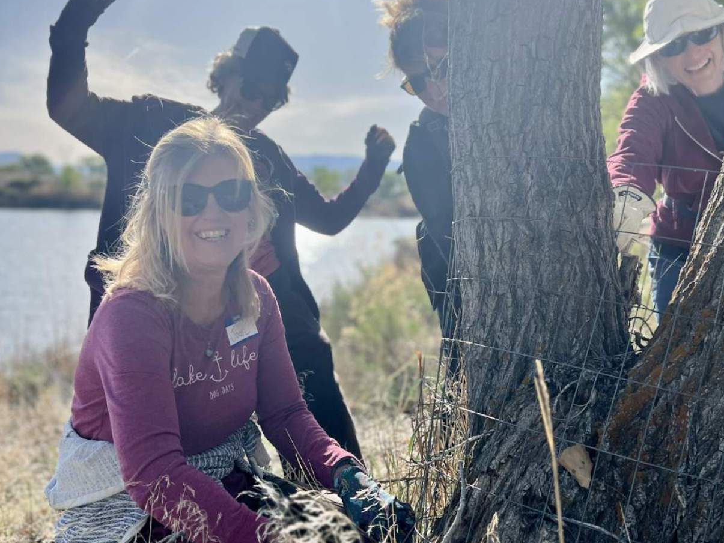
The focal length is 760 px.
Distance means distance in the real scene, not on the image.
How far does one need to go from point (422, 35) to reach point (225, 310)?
1472 millimetres

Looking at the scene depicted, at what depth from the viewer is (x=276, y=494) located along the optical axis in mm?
1993

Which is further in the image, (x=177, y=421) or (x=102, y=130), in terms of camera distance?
(x=102, y=130)

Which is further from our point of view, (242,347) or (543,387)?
(242,347)

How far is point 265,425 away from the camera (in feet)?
8.77

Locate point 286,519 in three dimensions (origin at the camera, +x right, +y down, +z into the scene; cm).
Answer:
(-20, 65, 200)

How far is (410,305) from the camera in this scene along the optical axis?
8805 millimetres

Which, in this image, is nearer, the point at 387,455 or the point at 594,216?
the point at 594,216

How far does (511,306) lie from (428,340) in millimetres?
5491

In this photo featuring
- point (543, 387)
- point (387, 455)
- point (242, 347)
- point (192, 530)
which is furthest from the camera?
point (387, 455)

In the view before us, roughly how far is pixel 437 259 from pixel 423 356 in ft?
1.92

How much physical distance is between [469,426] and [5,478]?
168 inches

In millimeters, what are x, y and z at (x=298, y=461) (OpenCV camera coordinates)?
(-217, 645, 2604)

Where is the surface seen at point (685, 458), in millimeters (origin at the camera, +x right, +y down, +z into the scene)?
(855, 495, 2009)

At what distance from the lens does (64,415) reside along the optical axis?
7.77 meters

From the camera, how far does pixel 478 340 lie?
239 cm

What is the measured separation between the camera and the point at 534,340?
7.52ft

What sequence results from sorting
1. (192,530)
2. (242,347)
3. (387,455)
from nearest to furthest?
1. (192,530)
2. (242,347)
3. (387,455)

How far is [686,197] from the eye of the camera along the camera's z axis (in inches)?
121

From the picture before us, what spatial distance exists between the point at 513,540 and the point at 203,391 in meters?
1.03

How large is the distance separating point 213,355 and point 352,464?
0.56 metres

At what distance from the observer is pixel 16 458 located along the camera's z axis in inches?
238

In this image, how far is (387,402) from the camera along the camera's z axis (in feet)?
19.6
